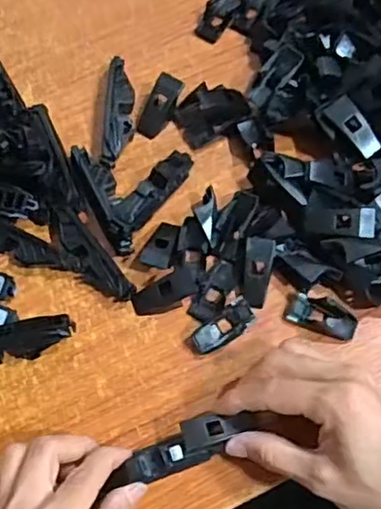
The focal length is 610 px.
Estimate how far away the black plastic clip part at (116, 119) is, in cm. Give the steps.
Edge pixels: (120, 57), (112, 168)
Actual size ≈ 7.4 cm
Size in pixels = √((120 - 112)² + (168 - 57)²) = 111 px
Depth = focal length · actual size / size in pixels = 610 · 7.4 / 111 = 40.7 cm
